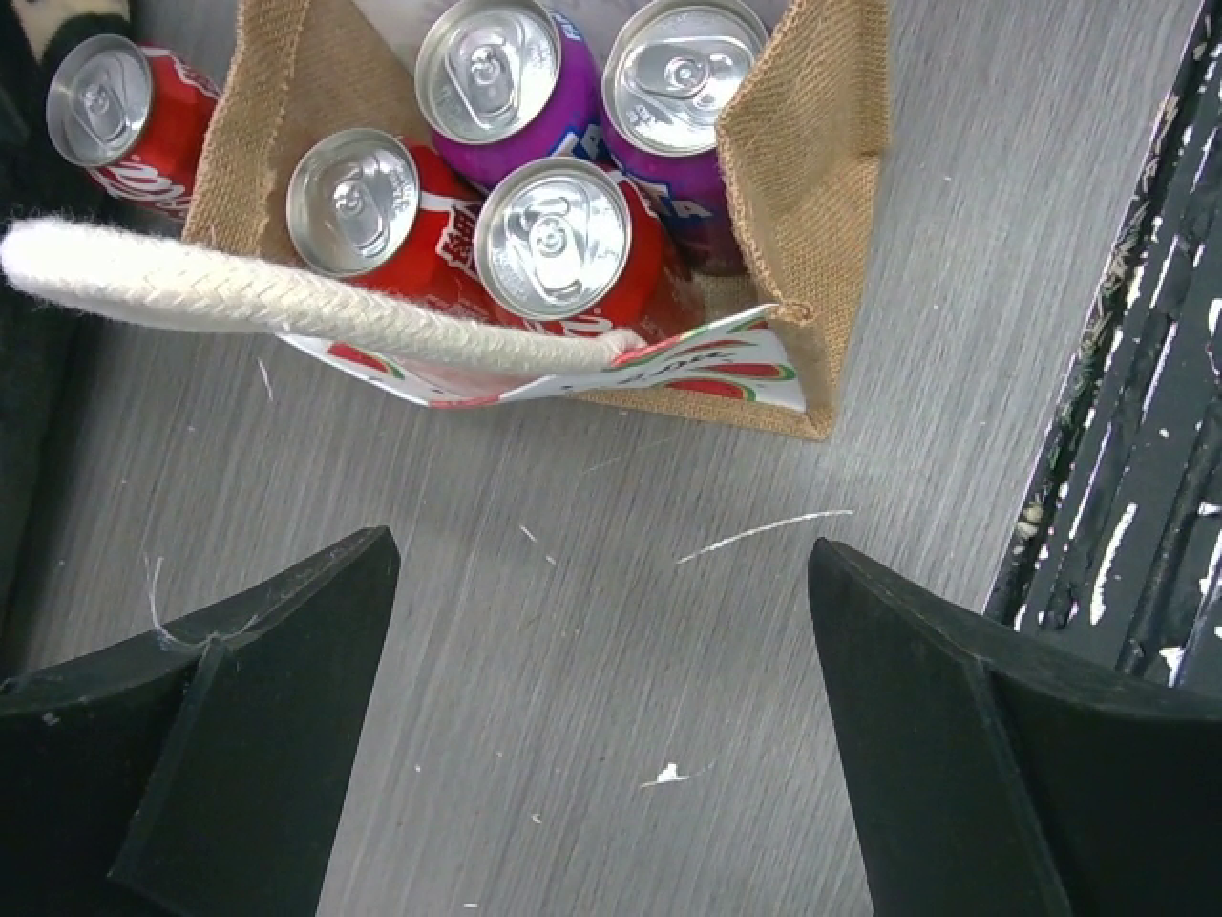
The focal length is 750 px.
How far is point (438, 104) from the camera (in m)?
0.255
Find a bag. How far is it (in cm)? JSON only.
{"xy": [316, 71], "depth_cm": 27.3}
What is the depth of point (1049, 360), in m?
0.305
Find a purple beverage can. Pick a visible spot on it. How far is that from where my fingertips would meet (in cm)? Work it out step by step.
Where the fingertips would meet: pixel (600, 546), depth ~ 14.9 cm
Purple beverage can: pixel (506, 71), depth ~ 25.0 cm
Ahead = object depth - fingertip depth = 25.0 - 14.9 = 10.1 cm
Right of the fingertips ~ -3.3 cm
Down from the fingertips ~ -14.8 cm
Straight-line distance = sqrt(ahead**2 + right**2 + down**2) = sqrt(10.1**2 + (-3.3)**2 + (-14.8)**2) = 18.2 cm
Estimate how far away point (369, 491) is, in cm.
38.6
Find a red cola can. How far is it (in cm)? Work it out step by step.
Location: (128, 109)
Edge pixels: (105, 190), (152, 48)
Span in the image = sqrt((152 - 105)**2 + (190 - 48)**2) = 150 px
Physical span ~ 6.0 cm
Distance from the camera = focal length * physical span / span in the image = 750 * 6.0 / 150 = 30.0 cm
